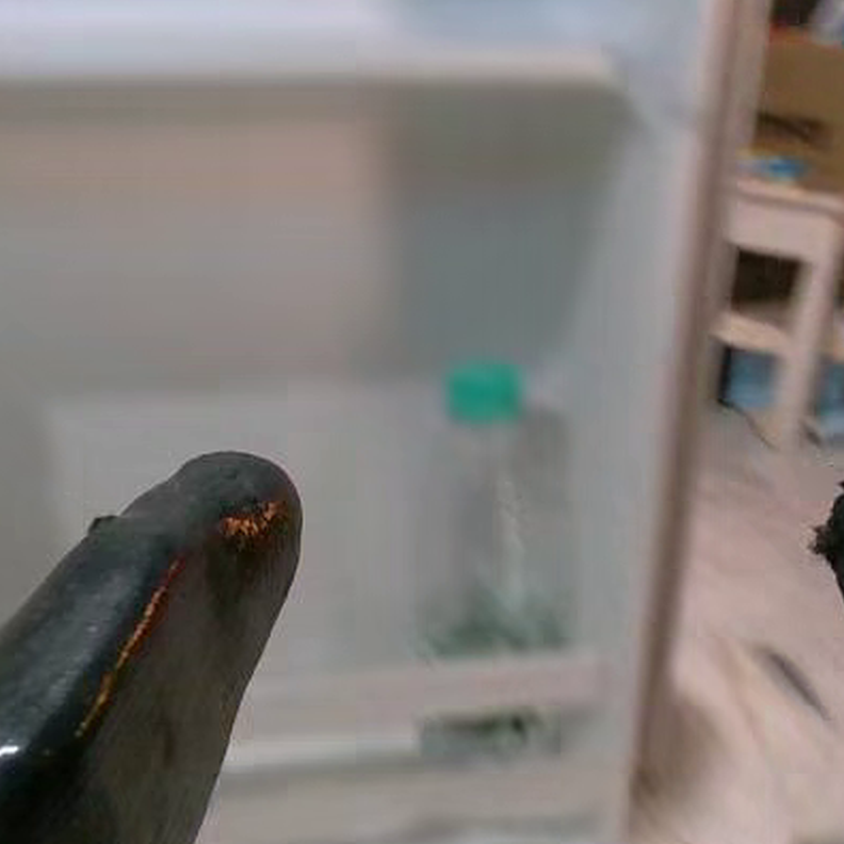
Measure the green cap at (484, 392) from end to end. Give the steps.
Actual span: about 2.9 cm
Endpoints: (446, 392), (521, 392)
Span in the image = 521 - 446 = 75 px
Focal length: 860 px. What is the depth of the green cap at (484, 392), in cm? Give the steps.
Depth = focal length * actual span / span in the image = 860 * 2.9 / 75 = 33.3 cm
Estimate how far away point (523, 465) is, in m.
0.348
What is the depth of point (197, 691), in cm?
7.5
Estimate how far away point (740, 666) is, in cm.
94.6
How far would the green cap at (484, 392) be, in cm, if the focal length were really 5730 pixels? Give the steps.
Depth = focal length * actual span / span in the image = 5730 * 2.9 / 75 = 221.6 cm
